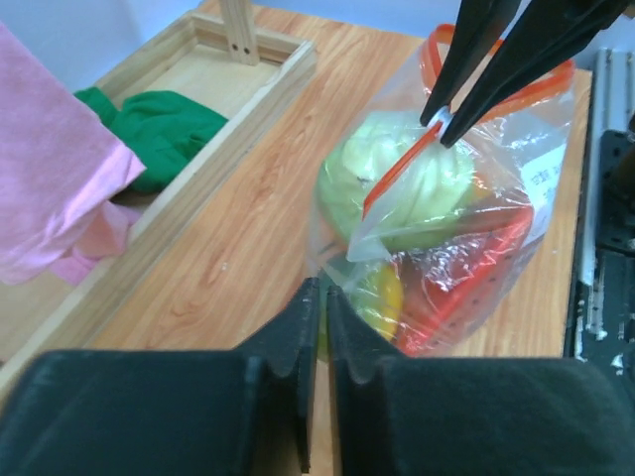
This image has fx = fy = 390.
Checking: how far is the point at <430, 138> from my camera right now, in millimetres? Reply in plain English.

That's 190 millimeters.

Depth check: which is nearer the camera, the point at <289, 205> or the point at <342, 306>? Reply in plain English.

The nearer one is the point at <342, 306>.

Tell me the distance from the viewpoint to the point at <493, 177>. Use millimetres. Reply in plain English.

The camera is 204 millimeters from the point at <493, 177>.

Along the optical axis, what's the offset from the point at <103, 130> to the point at <238, 30>, in millimetres? Reply in plain English.

The gap is 358 millimeters.

What's the distance to the point at <425, 234> from the camera position, in millimetres? Reply in plain English.

It's 207 millimeters away.

The point at <425, 234> is how far from the point at <430, 138>, in millimetres? Reply in plain English.

It's about 50 millimeters.

